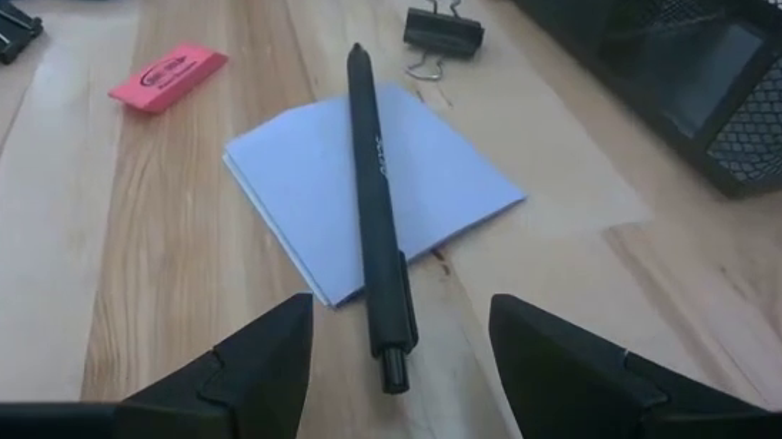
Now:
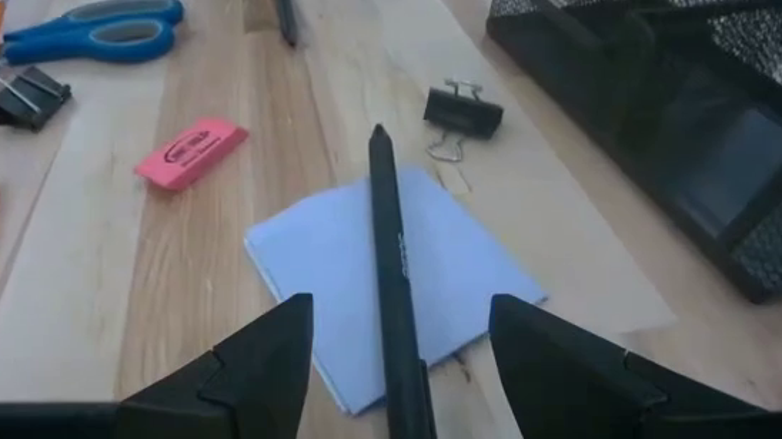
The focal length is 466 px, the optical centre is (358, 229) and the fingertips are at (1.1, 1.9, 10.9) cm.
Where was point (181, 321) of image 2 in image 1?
[162, 231]
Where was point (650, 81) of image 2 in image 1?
out of view
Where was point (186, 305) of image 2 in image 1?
[166, 217]
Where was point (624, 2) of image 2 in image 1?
out of view
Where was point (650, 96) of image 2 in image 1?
[630, 6]
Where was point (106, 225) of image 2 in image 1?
[85, 148]
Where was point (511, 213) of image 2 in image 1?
[491, 126]
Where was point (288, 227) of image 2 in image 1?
[268, 139]
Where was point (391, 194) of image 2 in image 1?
[370, 103]
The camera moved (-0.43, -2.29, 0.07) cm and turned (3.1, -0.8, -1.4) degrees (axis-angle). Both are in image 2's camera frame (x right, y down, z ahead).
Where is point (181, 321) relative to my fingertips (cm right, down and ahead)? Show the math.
Match in image 1: (162, 231)
Lens distortion: small
With the camera's turn undone = (162, 231) rotated by (-3.1, 0.8, 1.4) degrees = (169, 251)
Shift in y = 251 - 321 = -70 px
Pixels from centre = 251 - 229 = 22 px
Depth = (focal length * move down - pixels from centre * move ahead) / shift = (466 * (-2.29) - 22 * 0.07) / (-70) = (-1067.14 - 1.54) / (-70) = -1068.68 / (-70) = 15.3 cm
Right of the camera = (x - centre x) * depth / focal length = (181 - 358) * 15.3 / 466 = -5.8 cm
Down from the camera = (y - centre y) * depth / focal length = (321 - 229) * 15.3 / 466 = 3.0 cm
From the fingertips = (right, down, depth) - fingertips = (-5.8, 3.0, 15.3) - (1.1, 1.9, 10.9) = (-6.9, 1.1, 4.4) cm
Between the fingers? no
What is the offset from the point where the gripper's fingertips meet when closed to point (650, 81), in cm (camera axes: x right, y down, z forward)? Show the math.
Match in image 1: out of view, so can't triangulate
Depth: about 18.1 cm
Right of the camera: about 11.5 cm
Down from the camera: about -5.8 cm
From the fingertips = (right, down, depth) - fingertips = (11.5, -5.8, 18.1) - (1.1, 1.9, 10.9) = (10.4, -7.7, 7.2) cm
Between the fingers? no
